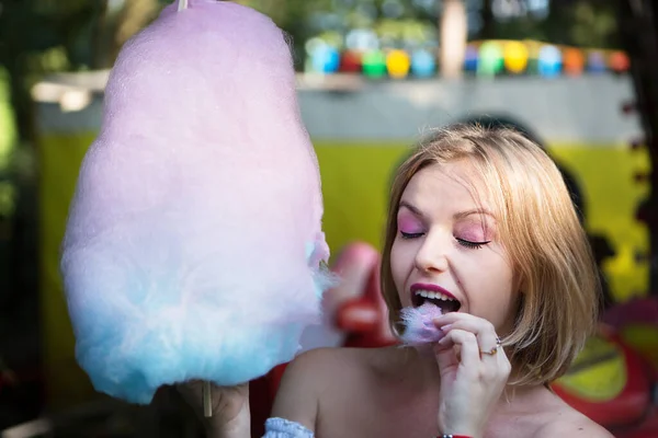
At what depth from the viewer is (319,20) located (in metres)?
11.4

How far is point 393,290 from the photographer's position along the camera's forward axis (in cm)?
141

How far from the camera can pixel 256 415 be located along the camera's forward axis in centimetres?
188

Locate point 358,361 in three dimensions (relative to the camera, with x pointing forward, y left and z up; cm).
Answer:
(137, -5, -25)

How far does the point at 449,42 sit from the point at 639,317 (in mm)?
3323

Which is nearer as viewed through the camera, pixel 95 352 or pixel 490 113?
pixel 95 352

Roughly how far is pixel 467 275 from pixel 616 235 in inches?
160

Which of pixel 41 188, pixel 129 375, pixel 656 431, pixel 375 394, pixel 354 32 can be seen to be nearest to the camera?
pixel 129 375

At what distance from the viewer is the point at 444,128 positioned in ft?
4.55

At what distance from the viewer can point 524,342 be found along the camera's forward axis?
1.25 m

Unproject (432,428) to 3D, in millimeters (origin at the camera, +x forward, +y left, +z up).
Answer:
(1269, -166, -337)

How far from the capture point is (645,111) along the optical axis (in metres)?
2.88

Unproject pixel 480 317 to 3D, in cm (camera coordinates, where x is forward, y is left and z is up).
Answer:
(121, -23, -15)

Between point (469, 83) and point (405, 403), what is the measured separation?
3.88 meters

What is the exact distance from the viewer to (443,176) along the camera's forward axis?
4.10ft

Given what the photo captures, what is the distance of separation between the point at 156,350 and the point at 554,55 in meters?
5.11

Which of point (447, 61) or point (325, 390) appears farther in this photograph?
point (447, 61)

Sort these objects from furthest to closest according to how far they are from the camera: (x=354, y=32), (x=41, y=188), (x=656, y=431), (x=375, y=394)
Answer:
1. (x=354, y=32)
2. (x=41, y=188)
3. (x=656, y=431)
4. (x=375, y=394)

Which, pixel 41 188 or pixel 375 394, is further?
pixel 41 188

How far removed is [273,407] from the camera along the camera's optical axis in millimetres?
1332

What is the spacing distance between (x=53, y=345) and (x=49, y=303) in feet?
0.74

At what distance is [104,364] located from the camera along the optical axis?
1017 mm

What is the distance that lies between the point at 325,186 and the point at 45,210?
1.57 meters
